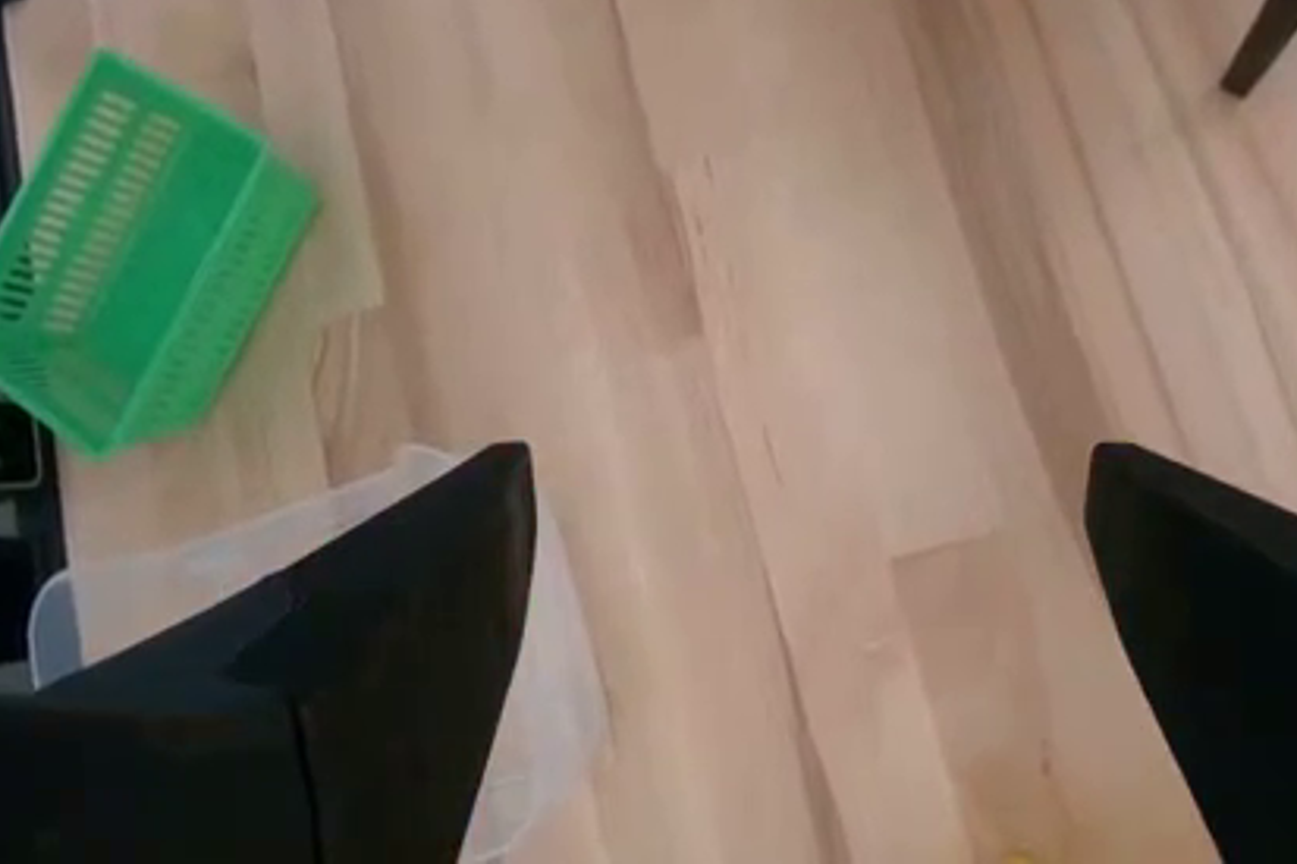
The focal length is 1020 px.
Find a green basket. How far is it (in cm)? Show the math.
Position in the image: (149, 237)
Endpoints: (12, 204), (246, 332)
Size in the image = √((246 − 12)² + (332 − 204)²) = 267 px
Actual size ≈ 12.1 cm
Depth = focal length × actual size ÷ size in the image = 1020 × 12.1 ÷ 267 = 46.2 cm
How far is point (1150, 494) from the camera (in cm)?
9.3
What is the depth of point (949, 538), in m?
0.382
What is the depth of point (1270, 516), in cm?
8.5
